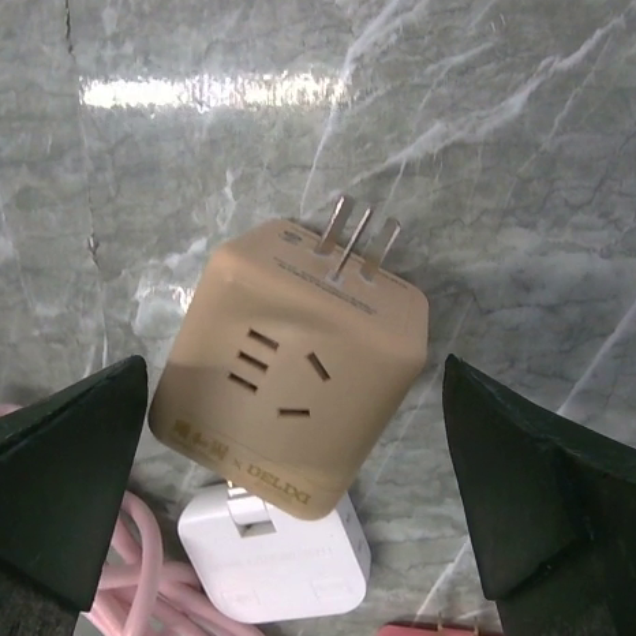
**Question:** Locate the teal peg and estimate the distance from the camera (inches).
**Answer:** Not in the image.

**Question:** Locate a tan cube and estimate the distance from the camera (inches).
**Answer:** 273,391, 5 inches

